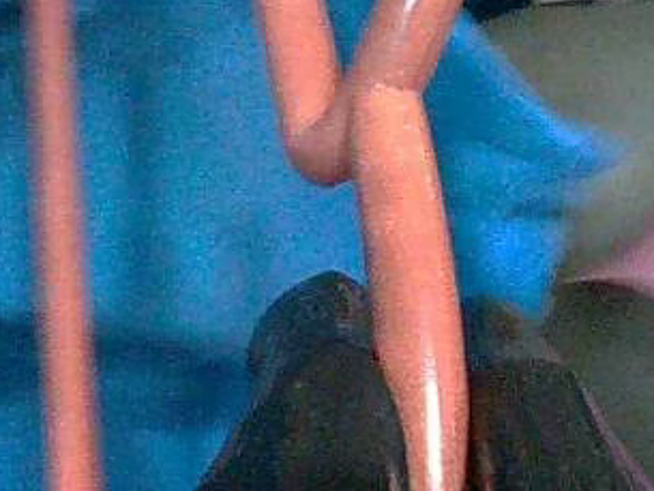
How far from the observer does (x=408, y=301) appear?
75mm

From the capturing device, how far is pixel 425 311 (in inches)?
2.93

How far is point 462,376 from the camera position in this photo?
7.4 cm

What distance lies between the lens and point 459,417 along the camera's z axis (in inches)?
2.85

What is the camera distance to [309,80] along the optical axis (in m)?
0.100

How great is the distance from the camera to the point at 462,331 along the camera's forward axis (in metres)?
0.077

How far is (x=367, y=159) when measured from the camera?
8.4 cm

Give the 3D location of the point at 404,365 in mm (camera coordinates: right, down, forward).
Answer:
(7, 10, 73)

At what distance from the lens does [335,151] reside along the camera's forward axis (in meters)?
0.090

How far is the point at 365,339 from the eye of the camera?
7.8 centimetres
